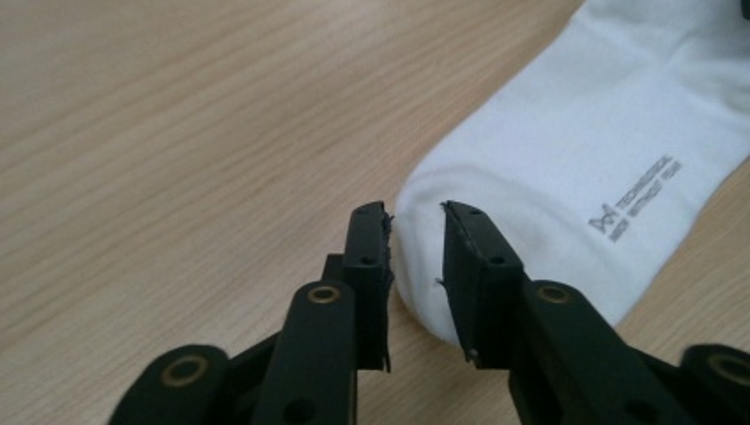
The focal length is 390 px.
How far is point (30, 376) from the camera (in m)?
0.12
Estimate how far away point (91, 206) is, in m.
0.14
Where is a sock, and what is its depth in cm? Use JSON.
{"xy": [591, 156], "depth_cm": 14.5}
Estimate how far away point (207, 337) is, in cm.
12.3
